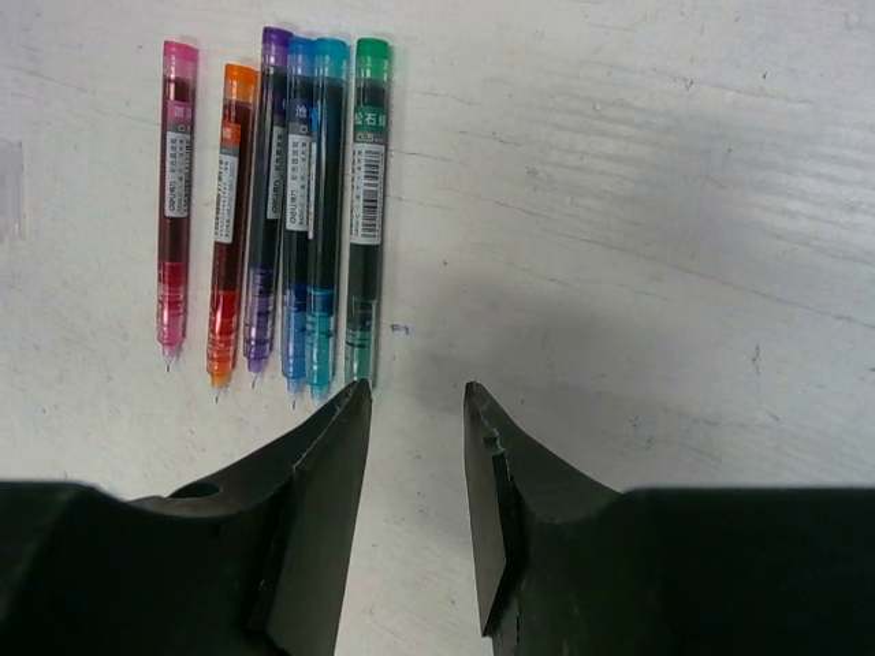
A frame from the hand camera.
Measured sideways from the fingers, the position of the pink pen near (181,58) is 8 cm to the left.
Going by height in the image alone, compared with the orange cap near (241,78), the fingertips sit lower.
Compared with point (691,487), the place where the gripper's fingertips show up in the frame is higher.
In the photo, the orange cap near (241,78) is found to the left of the gripper.
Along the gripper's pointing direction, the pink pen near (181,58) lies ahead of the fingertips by 11 cm.
